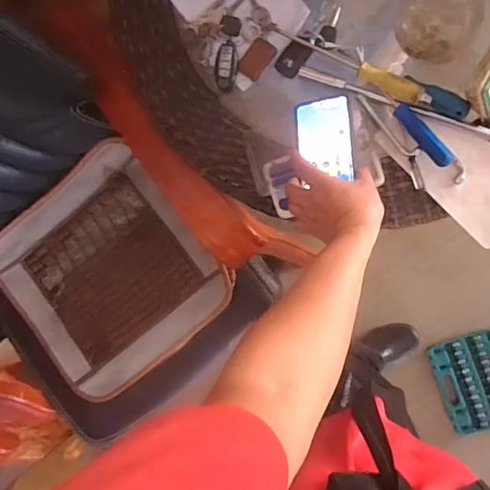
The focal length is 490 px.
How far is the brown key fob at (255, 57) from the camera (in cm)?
74.4
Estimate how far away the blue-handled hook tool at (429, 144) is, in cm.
67.2
